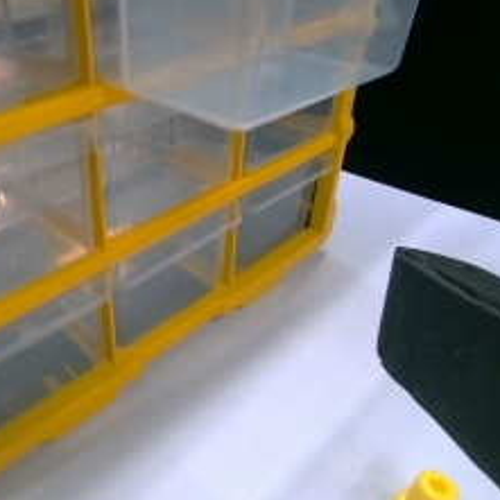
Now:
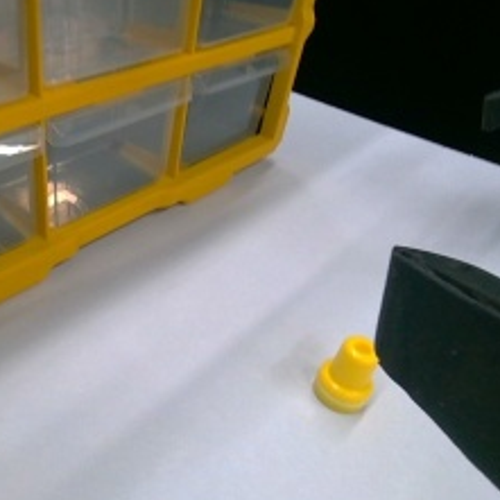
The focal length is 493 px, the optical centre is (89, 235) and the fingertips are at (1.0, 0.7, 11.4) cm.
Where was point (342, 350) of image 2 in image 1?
[416, 485]
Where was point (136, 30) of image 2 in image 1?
[184, 157]
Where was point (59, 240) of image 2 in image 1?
[126, 364]
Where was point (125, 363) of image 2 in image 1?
[200, 491]
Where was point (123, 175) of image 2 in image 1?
[181, 287]
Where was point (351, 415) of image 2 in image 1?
out of view
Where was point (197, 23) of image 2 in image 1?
[242, 153]
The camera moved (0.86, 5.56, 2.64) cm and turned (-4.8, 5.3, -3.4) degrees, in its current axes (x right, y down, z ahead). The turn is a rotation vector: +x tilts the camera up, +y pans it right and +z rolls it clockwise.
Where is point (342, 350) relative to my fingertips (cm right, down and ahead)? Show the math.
Match in image 1: (416, 485)
Lens distortion: small
With the camera's turn undone = (416, 485) rotated by (4.8, -5.3, 3.4) degrees = (331, 440)
Parallax in y = 440 − 350 = 90 px
Pixels from centre = 440 − 235 = 205 px
Depth = (focal length × move down − pixels from centre × move ahead) ÷ parallax = (493 × 5.56 − 205 × 2.64) ÷ 90 = (2741.08 − 541.2) ÷ 90 = 2199.88 ÷ 90 = 24.4 cm
Right of the camera = (x − centre x) × depth ÷ focal length = (342 − 89) × 24.4 ÷ 493 = 12.5 cm
Down from the camera = (y − centre y) × depth ÷ focal length = (350 − 235) × 24.4 ÷ 493 = 5.7 cm
From the fingertips = (right, down, depth) − fingertips = (12.5, 5.7, 24.4) − (1.0, 0.7, 11.4) = (11.5, 5.0, 13.0) cm
Between the fingers? no
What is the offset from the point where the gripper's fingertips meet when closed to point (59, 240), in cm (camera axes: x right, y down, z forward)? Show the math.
Match in image 1: (126, 364)
Lens distortion: small
With the camera's turn undone = (126, 364) rotated by (4.8, -5.3, 3.4) degrees = (74, 321)
Parallax in y = 321 − 240 = 81 px
Pixels from centre = 321 − 235 = 86 px
Depth = (focal length × move down − pixels from centre × move ahead) ÷ parallax = (493 × 5.56 − 86 × 2.64) ÷ 81 = (2741.08 − 227.04) ÷ 81 = 2514.04 ÷ 81 = 31.0 cm
Right of the camera = (x − centre x) × depth ÷ focal length = (59 − 89) × 31.0 ÷ 493 = -1.9 cm
Down from the camera = (y − centre y) × depth ÷ focal length = (240 − 235) × 31.0 ÷ 493 = 0.3 cm
From the fingertips = (right, down, depth) − fingertips = (-1.9, 0.3, 31.0) − (1.0, 0.7, 11.4) = (-2.9, -0.4, 19.6) cm
Between the fingers? no
